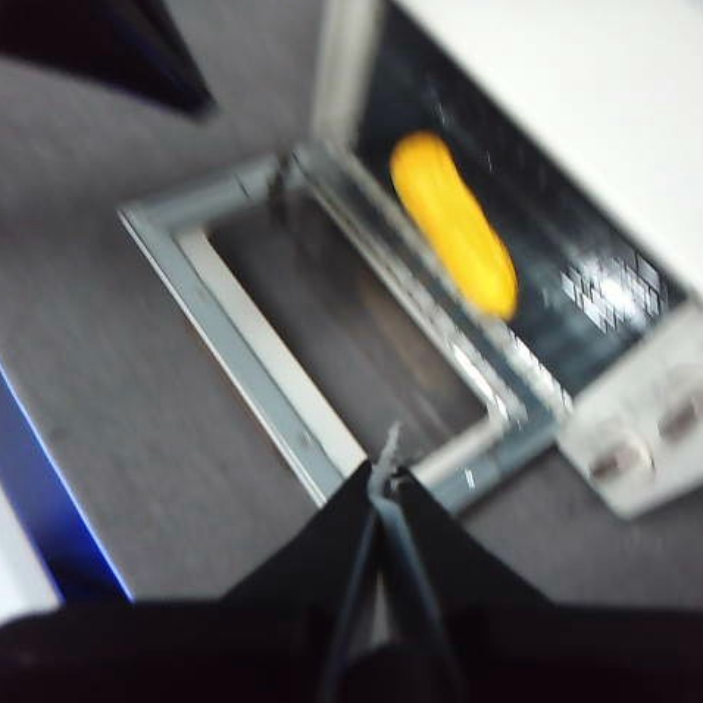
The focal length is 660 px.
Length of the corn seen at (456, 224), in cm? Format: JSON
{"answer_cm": 13.7}
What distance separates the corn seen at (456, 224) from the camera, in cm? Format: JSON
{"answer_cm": 41.4}
